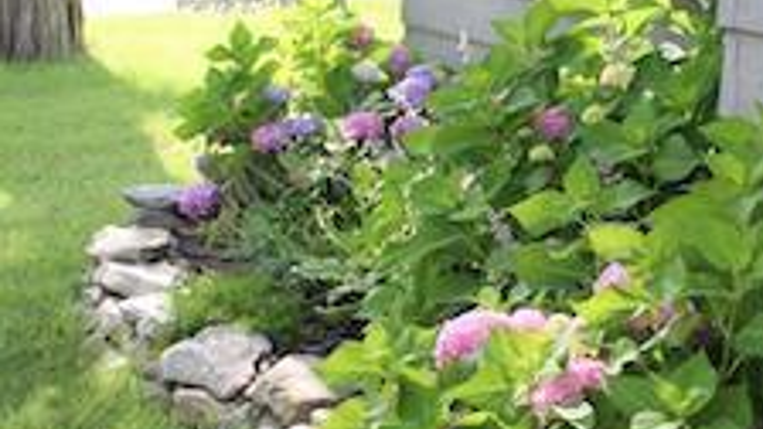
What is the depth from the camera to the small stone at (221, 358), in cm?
503.5
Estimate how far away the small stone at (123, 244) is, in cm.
614.8
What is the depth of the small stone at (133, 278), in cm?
585.9
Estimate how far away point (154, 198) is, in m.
6.414
